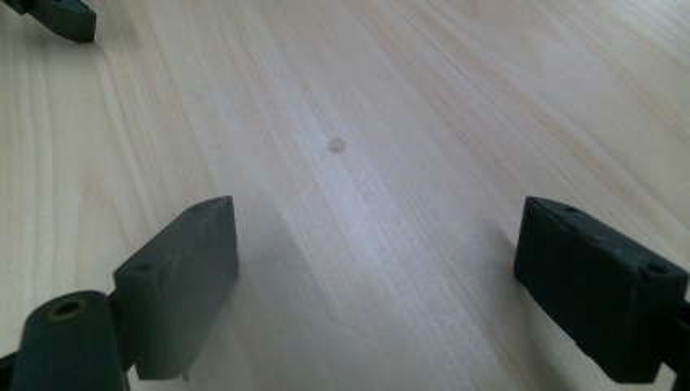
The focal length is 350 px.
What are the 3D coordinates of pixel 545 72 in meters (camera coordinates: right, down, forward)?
(0.080, -0.049, 0.138)

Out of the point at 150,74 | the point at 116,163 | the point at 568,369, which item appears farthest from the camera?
the point at 150,74

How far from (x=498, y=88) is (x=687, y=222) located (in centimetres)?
7.2

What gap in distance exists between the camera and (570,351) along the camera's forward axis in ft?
0.294

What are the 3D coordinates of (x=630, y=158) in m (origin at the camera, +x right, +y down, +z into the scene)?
(0.097, -0.013, 0.118)

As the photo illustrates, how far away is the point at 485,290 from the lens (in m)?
0.097

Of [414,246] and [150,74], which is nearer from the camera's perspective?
[414,246]

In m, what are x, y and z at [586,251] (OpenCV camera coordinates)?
(0.047, 0.011, 0.067)

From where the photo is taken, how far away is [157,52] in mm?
145

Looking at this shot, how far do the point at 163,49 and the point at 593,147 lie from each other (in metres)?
0.168

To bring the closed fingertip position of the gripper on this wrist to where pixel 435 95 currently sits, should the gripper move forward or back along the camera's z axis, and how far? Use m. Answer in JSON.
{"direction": "forward", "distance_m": 0.020}

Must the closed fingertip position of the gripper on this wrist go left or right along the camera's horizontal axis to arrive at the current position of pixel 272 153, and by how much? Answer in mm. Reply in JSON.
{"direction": "left", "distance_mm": 33}

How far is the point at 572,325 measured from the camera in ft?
0.236

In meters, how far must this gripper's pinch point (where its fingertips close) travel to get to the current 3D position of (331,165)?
0.023

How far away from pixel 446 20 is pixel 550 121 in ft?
0.211

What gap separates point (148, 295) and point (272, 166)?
6.4cm

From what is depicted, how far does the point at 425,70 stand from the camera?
0.139m

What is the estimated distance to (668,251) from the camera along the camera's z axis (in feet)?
0.335

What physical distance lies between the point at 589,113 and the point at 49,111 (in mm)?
199

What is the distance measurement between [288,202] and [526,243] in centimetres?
6.7

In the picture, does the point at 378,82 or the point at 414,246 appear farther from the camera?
the point at 378,82

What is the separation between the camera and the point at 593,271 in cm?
6.6

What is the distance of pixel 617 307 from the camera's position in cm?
6.2

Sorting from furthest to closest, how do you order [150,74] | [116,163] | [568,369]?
1. [150,74]
2. [116,163]
3. [568,369]

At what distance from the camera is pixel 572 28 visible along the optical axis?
0.151 metres

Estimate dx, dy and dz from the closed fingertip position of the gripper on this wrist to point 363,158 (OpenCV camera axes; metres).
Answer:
(-0.002, -0.021, 0.006)
